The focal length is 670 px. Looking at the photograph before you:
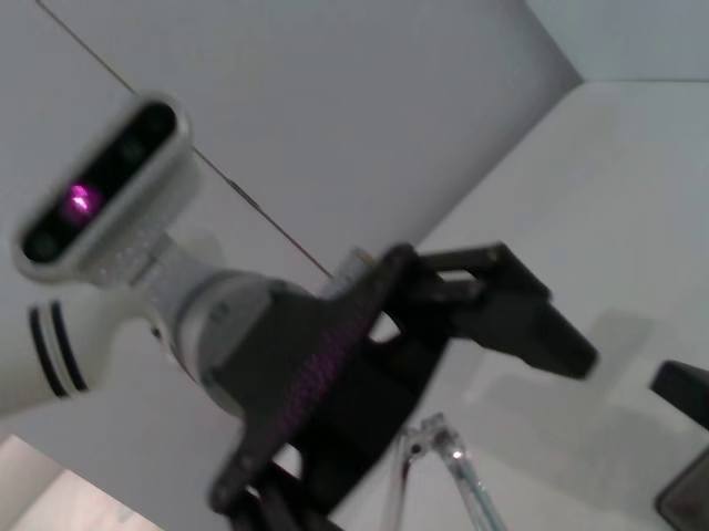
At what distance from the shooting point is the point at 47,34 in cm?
58.3

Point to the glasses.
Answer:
[448, 466]

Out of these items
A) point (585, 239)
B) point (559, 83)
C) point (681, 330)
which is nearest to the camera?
point (681, 330)

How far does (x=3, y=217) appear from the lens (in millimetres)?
621

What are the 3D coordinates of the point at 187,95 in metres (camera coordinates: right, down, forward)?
(-0.162, -0.160, 0.627)

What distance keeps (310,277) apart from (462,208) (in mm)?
183

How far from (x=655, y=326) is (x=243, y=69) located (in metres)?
0.42

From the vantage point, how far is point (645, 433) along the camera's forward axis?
403mm

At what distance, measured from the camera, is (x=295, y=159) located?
671mm

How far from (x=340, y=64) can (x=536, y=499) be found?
432 millimetres

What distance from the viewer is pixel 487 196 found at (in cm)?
73.0

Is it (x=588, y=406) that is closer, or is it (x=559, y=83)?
(x=588, y=406)

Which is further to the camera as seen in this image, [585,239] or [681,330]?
[585,239]

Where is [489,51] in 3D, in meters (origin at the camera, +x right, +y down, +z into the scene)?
(0.130, -0.221, 0.689)

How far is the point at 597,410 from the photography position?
0.44m

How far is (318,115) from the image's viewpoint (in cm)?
66.4

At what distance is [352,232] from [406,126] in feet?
0.40

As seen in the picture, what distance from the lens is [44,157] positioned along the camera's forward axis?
24.13 inches
